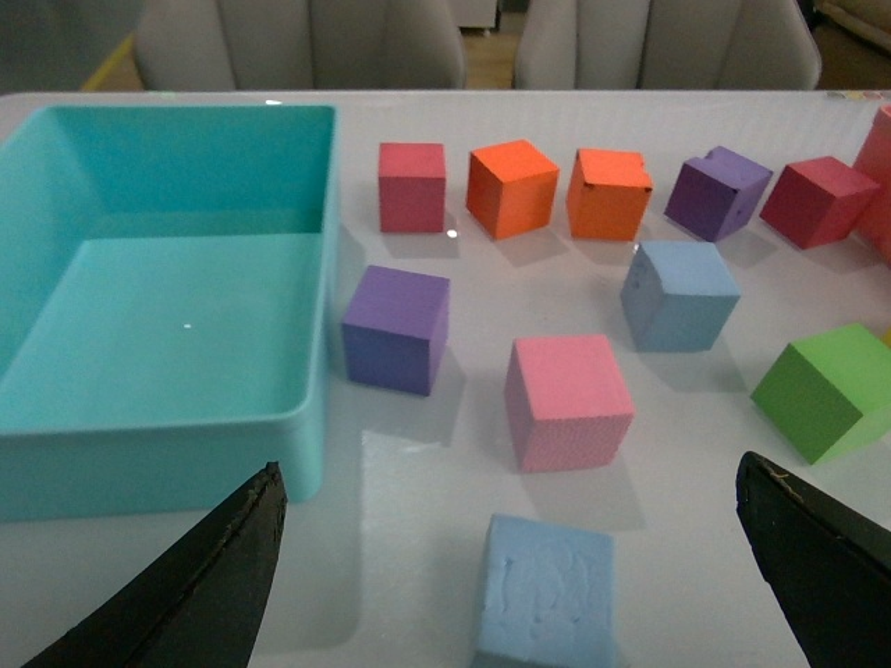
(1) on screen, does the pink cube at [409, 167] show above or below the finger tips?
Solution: Above
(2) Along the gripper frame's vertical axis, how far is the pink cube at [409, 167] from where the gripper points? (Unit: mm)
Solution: down by 40
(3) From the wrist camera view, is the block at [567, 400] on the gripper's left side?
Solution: No
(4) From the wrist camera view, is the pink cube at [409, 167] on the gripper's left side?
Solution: Yes
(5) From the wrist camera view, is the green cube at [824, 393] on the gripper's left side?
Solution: No
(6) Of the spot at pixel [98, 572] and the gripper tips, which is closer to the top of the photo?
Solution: The gripper tips
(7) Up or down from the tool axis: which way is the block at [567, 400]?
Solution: down
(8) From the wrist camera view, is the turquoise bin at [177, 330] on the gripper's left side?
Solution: Yes
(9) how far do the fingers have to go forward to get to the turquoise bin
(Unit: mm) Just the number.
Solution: 294
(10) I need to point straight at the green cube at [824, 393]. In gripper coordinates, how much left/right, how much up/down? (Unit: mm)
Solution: right by 226, down by 128
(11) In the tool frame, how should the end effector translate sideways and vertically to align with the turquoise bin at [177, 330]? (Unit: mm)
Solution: left by 213, down by 134
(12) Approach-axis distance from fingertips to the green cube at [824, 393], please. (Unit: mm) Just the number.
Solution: 200
